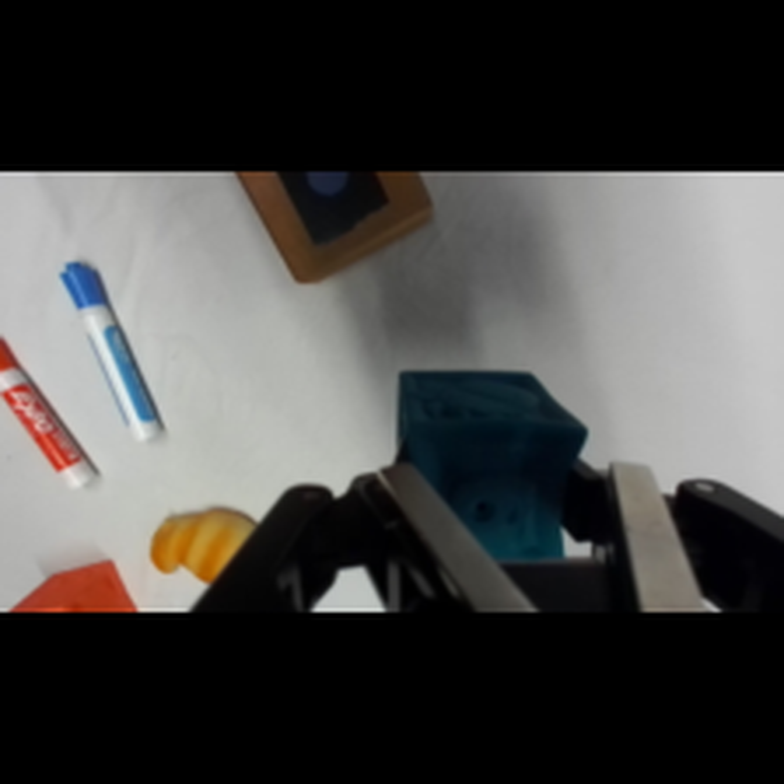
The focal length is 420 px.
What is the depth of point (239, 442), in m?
0.310
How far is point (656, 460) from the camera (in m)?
0.300
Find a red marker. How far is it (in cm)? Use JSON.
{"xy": [22, 397], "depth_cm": 29.4}
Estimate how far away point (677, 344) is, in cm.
28.0
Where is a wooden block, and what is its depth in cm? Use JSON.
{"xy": [306, 250], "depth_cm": 24.2}
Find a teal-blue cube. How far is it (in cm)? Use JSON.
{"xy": [498, 449], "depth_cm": 12.9}
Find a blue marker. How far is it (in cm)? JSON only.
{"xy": [82, 281], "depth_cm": 27.3}
